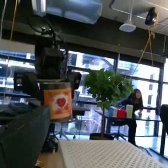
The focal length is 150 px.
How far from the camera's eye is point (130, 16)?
363.9 cm

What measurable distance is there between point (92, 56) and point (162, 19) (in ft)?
6.676

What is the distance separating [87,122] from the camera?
11.842ft

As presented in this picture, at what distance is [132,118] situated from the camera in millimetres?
2470

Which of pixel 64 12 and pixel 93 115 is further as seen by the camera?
pixel 93 115

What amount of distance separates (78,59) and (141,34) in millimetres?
1990

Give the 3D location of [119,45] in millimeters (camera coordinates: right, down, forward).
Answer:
(967, -1064, 4074)

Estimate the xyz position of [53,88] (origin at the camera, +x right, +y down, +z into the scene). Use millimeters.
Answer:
(-64, 10, 332)

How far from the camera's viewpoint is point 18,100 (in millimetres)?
3665

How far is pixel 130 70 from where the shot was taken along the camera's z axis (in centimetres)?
427.2

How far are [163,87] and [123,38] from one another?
74.88 inches

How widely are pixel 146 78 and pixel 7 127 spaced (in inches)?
183.94

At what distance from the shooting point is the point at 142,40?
423.4 cm

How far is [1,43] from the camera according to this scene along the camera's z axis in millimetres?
3613

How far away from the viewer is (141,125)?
393.8 cm

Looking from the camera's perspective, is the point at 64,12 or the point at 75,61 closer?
the point at 64,12

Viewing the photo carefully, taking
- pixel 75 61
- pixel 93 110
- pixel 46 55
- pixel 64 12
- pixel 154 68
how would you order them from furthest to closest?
pixel 154 68 > pixel 75 61 > pixel 93 110 > pixel 64 12 > pixel 46 55
